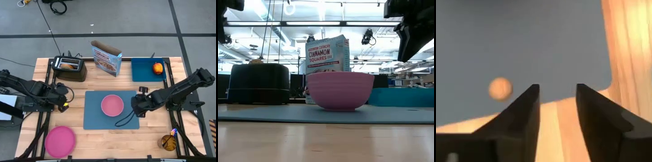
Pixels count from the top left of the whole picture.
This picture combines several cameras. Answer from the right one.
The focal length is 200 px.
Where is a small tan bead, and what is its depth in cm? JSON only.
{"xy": [500, 88], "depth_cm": 21.7}
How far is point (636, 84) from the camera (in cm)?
28.4
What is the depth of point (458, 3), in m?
0.205
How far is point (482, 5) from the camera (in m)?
0.212
